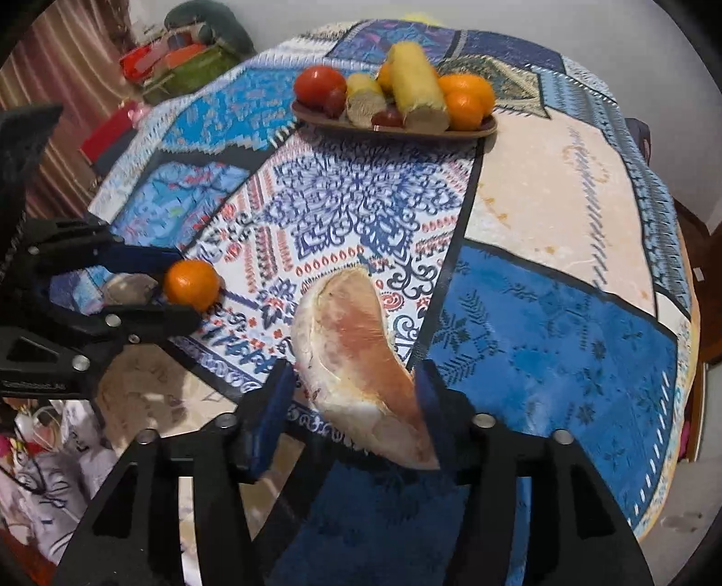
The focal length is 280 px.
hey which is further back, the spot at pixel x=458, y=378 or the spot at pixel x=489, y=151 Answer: the spot at pixel x=489, y=151
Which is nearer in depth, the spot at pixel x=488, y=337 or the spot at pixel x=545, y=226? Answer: the spot at pixel x=488, y=337
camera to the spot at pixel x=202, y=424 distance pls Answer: approx. 0.117 metres
